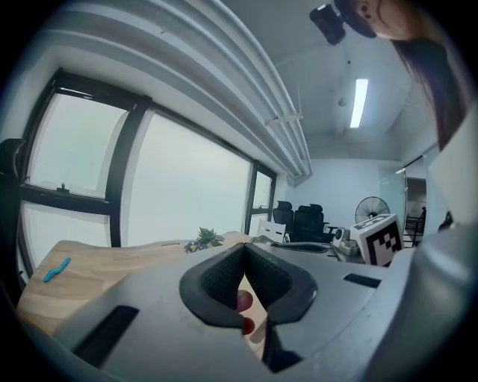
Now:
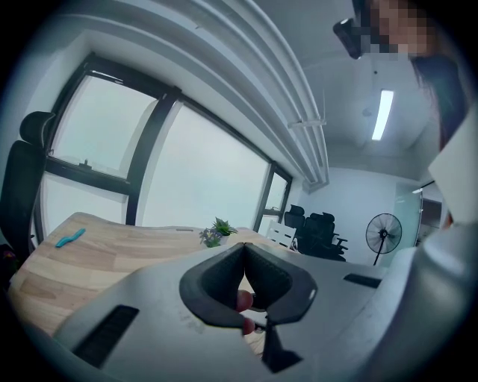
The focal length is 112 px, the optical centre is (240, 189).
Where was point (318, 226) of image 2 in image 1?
[308, 218]
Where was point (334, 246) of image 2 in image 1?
[326, 235]
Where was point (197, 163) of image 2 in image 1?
[176, 172]
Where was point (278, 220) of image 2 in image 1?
[267, 218]
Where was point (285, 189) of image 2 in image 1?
[271, 186]
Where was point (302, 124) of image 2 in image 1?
[279, 121]
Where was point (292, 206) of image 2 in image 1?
[279, 202]
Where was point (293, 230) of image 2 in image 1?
[283, 226]
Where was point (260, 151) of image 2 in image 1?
[240, 151]
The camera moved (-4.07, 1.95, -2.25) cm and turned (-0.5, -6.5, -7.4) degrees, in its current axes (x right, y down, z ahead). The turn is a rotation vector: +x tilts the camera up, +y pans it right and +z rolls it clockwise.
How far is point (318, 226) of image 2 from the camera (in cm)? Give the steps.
Same point in image 1: (308, 218)
Lens distortion: too large to triangulate
Depth by eye ≈ 196.4 cm
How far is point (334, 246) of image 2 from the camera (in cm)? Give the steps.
Same point in image 1: (326, 235)
Lens distortion: too large to triangulate
Depth by eye ≈ 157.5 cm
